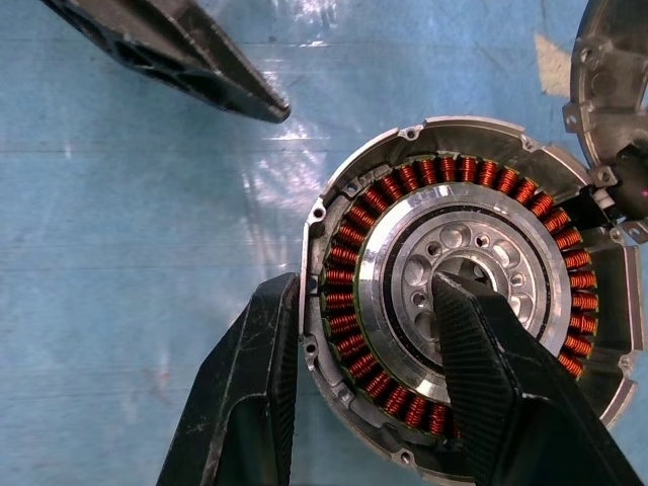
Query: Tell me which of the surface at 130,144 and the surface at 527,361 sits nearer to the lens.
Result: the surface at 527,361
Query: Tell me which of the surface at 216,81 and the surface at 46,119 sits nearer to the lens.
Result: the surface at 216,81
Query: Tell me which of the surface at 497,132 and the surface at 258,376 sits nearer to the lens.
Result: the surface at 258,376
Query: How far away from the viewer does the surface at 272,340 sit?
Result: approximately 6.9 centimeters
